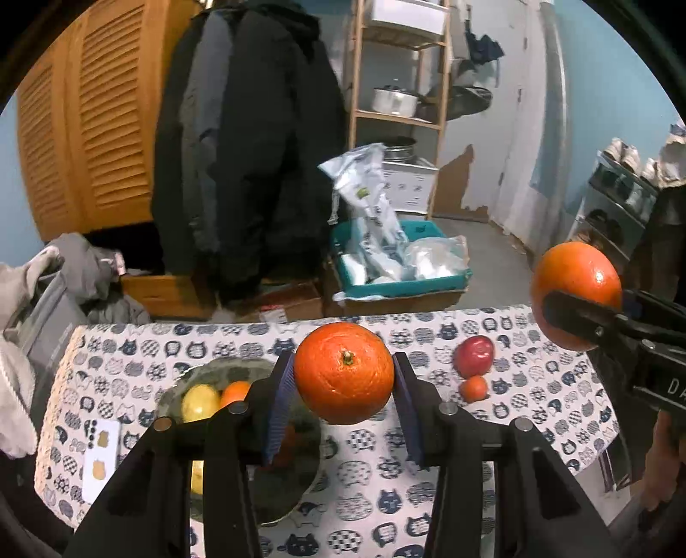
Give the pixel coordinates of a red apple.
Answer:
(474, 355)

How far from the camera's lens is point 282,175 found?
0.560 meters

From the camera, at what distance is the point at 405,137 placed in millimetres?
860

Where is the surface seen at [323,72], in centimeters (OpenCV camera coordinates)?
(-5.7, -68.3, 61.7)

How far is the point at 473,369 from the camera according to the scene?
0.380 m

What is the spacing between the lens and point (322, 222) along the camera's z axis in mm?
645

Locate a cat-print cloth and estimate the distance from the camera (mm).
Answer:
(365, 472), 266 mm

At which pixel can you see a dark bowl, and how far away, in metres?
(283, 489), 0.254 metres

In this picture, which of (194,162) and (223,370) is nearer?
(223,370)

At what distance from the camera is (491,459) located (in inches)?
2.37

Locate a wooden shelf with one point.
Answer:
(400, 119)

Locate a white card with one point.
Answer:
(101,464)

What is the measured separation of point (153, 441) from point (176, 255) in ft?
2.163

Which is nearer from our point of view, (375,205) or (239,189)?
(239,189)

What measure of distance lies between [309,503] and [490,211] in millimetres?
2140

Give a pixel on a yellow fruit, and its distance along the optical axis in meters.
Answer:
(200, 401), 0.285 meters

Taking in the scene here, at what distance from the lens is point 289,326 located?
44.2 centimetres

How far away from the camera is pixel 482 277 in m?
1.274

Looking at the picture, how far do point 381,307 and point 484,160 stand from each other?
1.563 meters

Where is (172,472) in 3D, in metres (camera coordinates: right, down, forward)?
(-0.048, 0.052, 0.049)

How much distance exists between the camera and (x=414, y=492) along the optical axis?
0.834 ft

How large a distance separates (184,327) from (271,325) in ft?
0.542

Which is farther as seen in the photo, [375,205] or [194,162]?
[375,205]
